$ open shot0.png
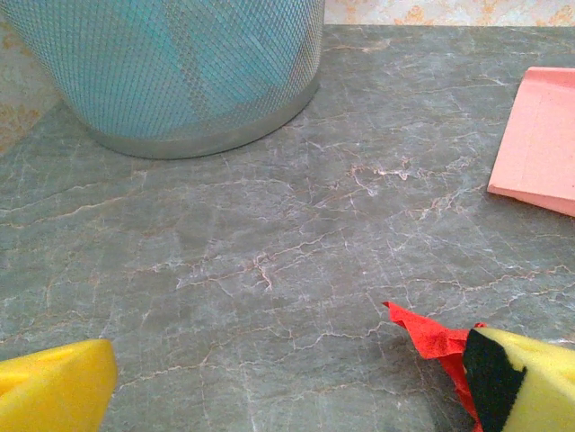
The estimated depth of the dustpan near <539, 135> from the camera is 23.6 cm.
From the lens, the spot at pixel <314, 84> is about 28.0 cm away.
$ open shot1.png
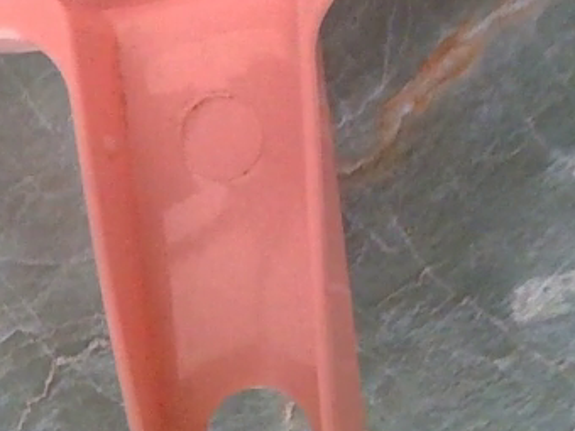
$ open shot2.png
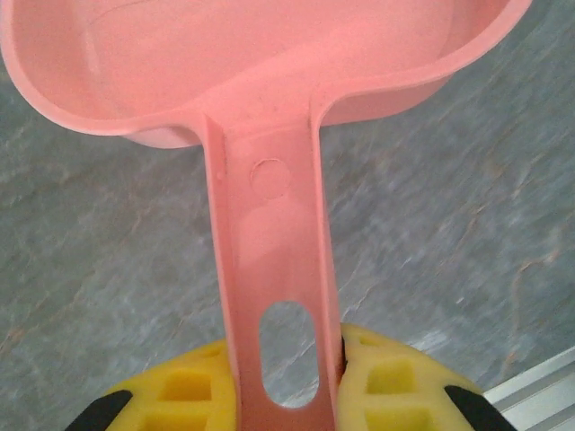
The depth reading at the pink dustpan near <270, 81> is 10.8 cm.
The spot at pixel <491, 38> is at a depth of 7.0 cm.
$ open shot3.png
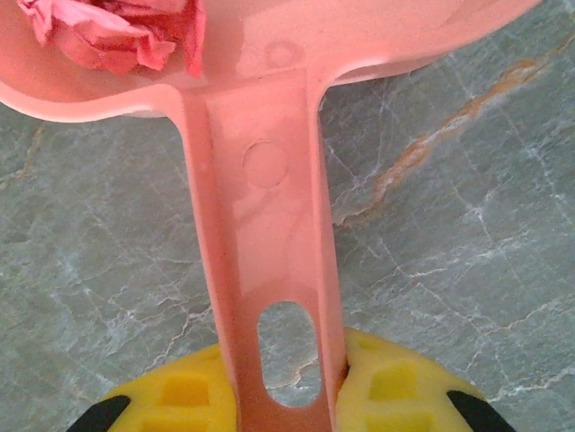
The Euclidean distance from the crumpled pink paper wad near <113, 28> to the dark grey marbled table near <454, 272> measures 11.1 cm.
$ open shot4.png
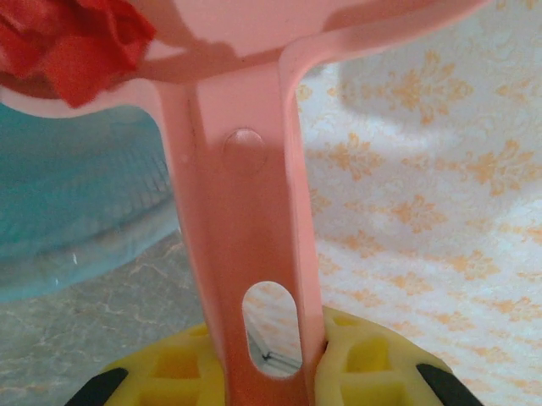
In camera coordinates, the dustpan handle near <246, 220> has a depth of 7.1 cm.
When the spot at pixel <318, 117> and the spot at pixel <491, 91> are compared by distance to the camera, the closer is the spot at pixel <491, 91>.
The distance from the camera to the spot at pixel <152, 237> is 10.8 cm.
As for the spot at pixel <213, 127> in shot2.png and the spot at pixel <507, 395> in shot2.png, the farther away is the spot at pixel <507, 395> in shot2.png.
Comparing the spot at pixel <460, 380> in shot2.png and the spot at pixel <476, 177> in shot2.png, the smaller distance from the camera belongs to the spot at pixel <460, 380> in shot2.png.
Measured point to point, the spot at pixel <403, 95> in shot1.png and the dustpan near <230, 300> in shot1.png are 4.7 cm apart.
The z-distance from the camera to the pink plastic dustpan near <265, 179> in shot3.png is 7.7 cm.
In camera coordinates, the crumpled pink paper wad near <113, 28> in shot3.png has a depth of 8.0 cm.
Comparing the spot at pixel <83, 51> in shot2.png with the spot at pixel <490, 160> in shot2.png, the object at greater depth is the spot at pixel <490, 160> in shot2.png.
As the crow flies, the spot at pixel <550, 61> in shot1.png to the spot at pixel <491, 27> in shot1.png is 1.0 cm.
